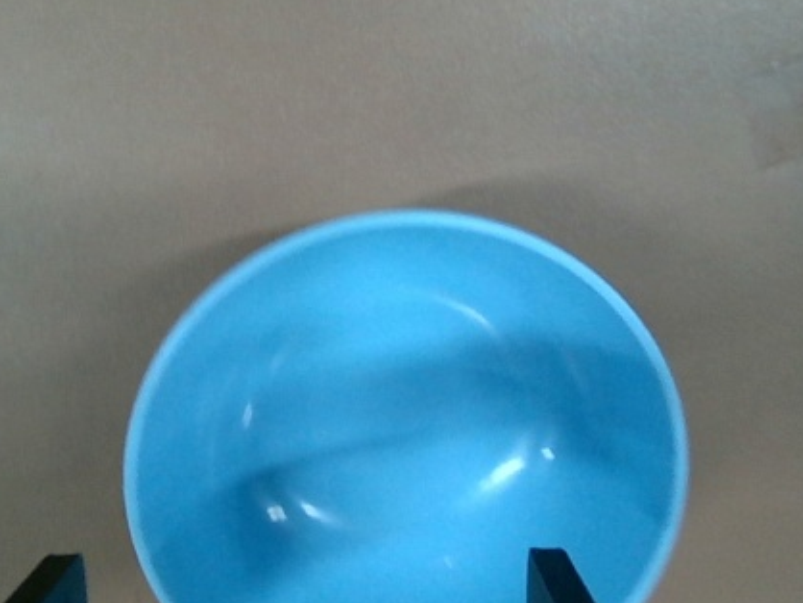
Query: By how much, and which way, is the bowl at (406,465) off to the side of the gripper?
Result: Right by 2.5 cm.
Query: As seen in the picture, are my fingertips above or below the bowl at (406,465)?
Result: Below.
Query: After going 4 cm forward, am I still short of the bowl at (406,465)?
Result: Yes.
